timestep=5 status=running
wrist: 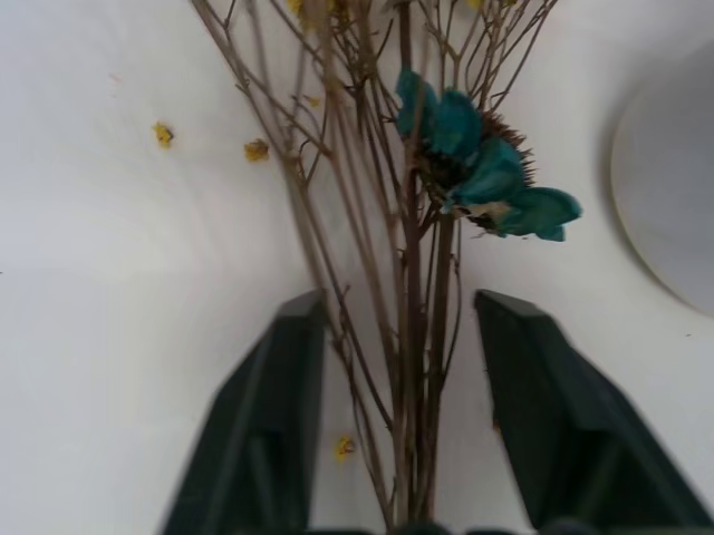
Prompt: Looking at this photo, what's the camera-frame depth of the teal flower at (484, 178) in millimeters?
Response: I'd say 95 millimetres.

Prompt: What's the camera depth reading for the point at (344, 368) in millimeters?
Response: Roughly 115 millimetres from the viewpoint.

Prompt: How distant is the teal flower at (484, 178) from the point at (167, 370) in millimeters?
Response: Somewhere around 92 millimetres.

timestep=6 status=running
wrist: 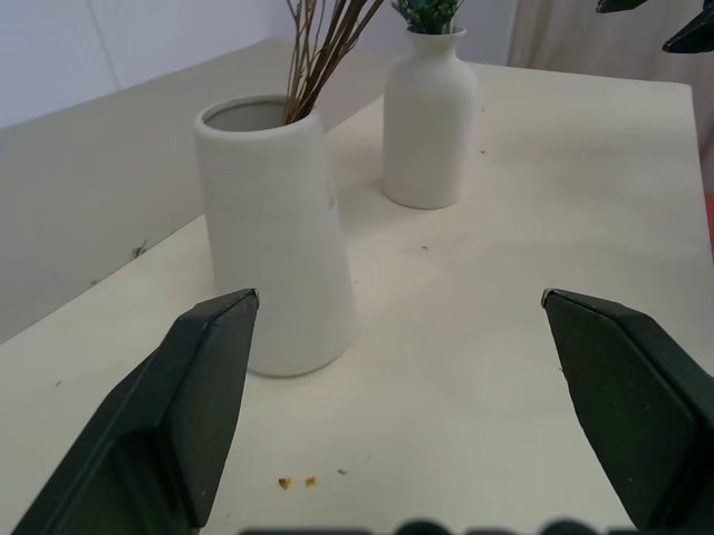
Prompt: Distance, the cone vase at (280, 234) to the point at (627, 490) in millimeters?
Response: roughly 159 millimetres

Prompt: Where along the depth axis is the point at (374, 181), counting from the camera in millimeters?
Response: The point at (374, 181) sits about 430 millimetres away.

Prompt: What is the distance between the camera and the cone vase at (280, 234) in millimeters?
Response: I'd estimate 199 millimetres.

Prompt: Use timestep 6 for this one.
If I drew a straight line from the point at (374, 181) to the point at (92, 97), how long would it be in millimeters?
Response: roughly 501 millimetres

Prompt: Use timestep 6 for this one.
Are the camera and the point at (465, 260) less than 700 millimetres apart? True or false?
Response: True.

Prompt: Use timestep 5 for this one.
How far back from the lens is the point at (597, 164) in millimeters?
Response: I'd say 143 millimetres.

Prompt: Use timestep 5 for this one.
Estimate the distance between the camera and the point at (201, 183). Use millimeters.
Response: The camera is 128 millimetres from the point at (201, 183).

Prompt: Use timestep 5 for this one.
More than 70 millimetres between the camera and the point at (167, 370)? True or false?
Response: True.

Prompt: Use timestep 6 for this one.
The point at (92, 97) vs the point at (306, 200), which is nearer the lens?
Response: The point at (306, 200) is the nearer one.

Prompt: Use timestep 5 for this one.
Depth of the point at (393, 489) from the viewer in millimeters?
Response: I'd estimate 106 millimetres.

